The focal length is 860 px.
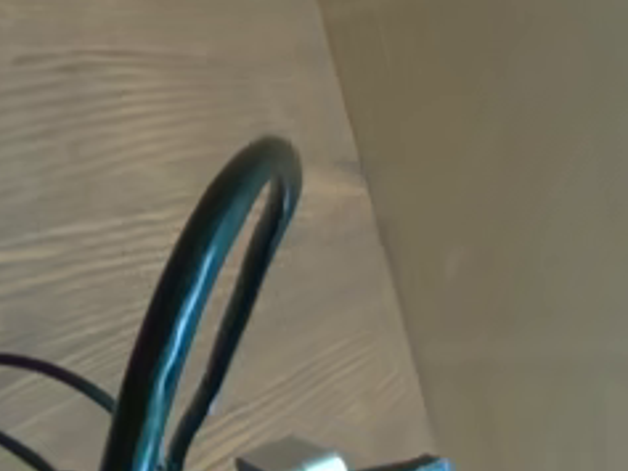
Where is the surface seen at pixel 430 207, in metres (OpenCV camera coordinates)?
(0.112, -0.028, 0.919)

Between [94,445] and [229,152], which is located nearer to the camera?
[94,445]

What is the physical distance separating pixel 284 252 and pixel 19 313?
1.031 feet

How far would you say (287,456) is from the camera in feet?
0.949

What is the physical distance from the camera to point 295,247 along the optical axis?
2.591 feet

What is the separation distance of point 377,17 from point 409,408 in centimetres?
40.1

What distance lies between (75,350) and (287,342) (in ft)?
0.825

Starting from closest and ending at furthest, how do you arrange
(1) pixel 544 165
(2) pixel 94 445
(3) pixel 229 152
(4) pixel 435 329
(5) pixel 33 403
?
(5) pixel 33 403
(2) pixel 94 445
(3) pixel 229 152
(1) pixel 544 165
(4) pixel 435 329

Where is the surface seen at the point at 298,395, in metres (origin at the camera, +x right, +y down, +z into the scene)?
(-0.017, 0.136, 0.747)

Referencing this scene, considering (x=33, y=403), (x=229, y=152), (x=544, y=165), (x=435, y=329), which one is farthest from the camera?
(x=435, y=329)

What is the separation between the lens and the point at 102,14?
61.4 cm

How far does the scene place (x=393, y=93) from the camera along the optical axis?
3.003ft

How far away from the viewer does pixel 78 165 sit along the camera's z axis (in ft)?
1.843

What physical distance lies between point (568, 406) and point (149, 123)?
504 mm

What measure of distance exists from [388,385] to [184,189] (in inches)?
13.34

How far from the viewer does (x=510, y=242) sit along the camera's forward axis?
89.1cm

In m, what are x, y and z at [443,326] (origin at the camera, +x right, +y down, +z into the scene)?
(0.127, 0.094, 0.937)

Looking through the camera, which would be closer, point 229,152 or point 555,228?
point 229,152

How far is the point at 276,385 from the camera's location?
72.1 cm

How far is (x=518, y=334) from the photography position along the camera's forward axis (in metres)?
0.903

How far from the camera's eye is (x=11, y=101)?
0.520m

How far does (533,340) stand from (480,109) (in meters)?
0.228

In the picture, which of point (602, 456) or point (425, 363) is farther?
point (425, 363)
